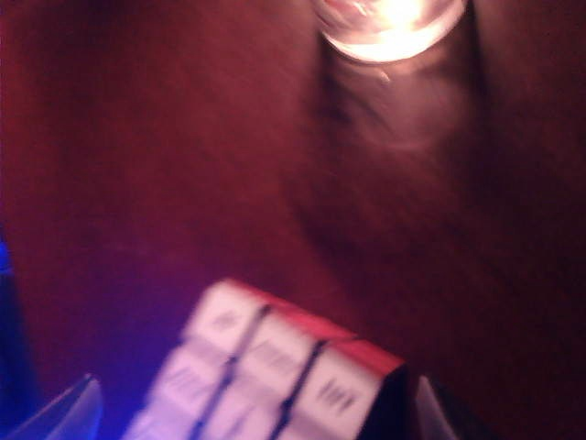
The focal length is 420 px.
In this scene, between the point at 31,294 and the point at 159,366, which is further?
the point at 31,294

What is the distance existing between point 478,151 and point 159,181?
156 mm

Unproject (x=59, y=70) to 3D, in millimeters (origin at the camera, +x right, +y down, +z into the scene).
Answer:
(-159, -99, 279)

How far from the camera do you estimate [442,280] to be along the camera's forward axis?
6.38 inches

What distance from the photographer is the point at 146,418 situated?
0.399 ft

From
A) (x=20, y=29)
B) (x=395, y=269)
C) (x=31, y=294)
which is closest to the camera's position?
(x=395, y=269)

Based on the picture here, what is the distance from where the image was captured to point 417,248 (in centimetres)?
16.9

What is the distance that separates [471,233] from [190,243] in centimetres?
12.7

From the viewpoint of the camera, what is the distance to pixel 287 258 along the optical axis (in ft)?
0.61

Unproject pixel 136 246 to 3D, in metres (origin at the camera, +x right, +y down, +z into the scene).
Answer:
(-0.083, 0.014, 0.214)

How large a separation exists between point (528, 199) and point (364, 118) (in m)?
0.08

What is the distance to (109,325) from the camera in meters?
0.20

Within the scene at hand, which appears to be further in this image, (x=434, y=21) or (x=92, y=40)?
(x=92, y=40)

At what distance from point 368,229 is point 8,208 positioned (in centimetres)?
22.1

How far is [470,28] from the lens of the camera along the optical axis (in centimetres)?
19.1

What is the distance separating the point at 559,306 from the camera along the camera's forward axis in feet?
0.48

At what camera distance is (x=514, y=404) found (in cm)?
14.2

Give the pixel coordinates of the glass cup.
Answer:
(389, 22)
